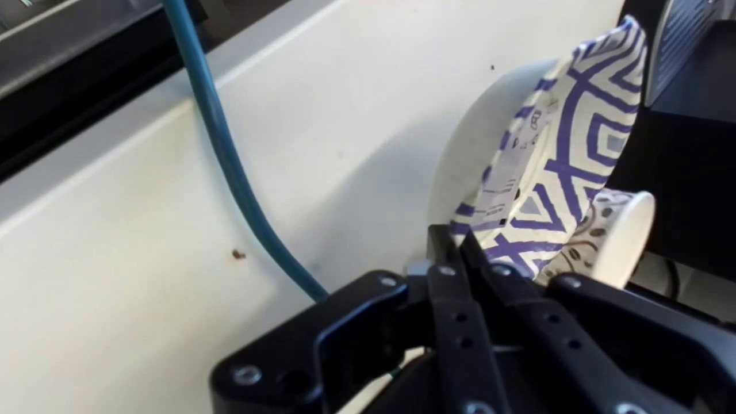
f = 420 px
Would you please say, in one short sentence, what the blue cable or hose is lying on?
It is lying on a white surface.
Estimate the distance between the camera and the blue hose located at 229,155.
6.8 in
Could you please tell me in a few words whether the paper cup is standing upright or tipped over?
Tipped over
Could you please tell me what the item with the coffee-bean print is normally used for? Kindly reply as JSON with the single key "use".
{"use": "holding drinks"}
